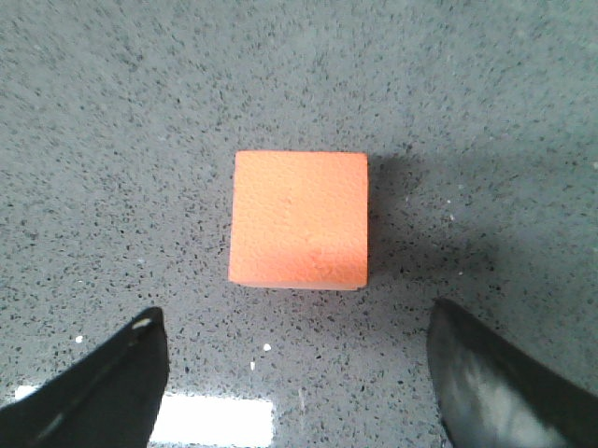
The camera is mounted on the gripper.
Q1. From where this photo was taken, how far away is the spot at pixel (107, 110)? Round it. Spell it out.
A1. Twenty-eight centimetres.

Q2. depth of the spot at pixel (590, 110)
Round it. Spell it out.
A2. Twenty-seven centimetres.

Q3. Estimate the distance from the camera to the spot at pixel (249, 37). Round it. Spell it out.
A3. Twenty-nine centimetres.

